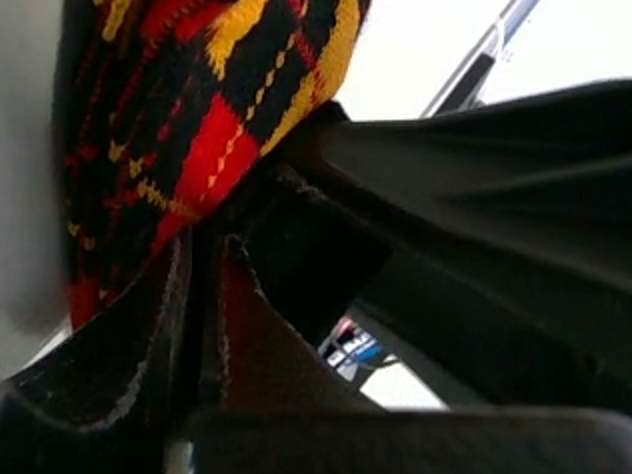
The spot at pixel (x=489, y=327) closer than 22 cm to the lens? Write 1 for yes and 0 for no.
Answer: 1
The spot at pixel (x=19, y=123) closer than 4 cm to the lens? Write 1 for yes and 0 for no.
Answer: 0
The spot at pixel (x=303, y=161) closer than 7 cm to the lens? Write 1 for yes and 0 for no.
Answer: 0
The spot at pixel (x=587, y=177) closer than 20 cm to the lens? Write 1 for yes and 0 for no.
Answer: 1
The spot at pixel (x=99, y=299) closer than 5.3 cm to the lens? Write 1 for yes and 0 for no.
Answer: 0
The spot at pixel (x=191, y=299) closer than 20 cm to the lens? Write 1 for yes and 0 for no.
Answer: 1
